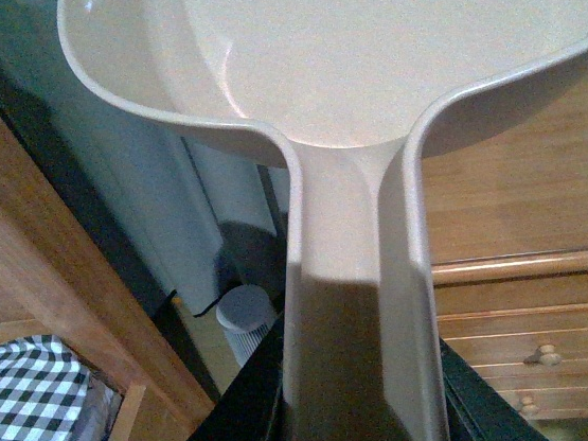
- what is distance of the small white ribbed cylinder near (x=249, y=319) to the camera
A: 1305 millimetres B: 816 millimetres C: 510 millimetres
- B
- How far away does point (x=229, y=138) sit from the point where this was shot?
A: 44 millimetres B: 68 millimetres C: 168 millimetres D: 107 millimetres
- D
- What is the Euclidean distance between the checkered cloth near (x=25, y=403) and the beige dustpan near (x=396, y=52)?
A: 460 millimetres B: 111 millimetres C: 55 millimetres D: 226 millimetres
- A
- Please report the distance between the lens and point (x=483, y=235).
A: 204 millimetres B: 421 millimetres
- B
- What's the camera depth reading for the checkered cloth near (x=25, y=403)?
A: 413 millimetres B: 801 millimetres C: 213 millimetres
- A
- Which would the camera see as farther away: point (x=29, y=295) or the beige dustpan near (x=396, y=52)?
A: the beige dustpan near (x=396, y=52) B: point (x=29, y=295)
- B
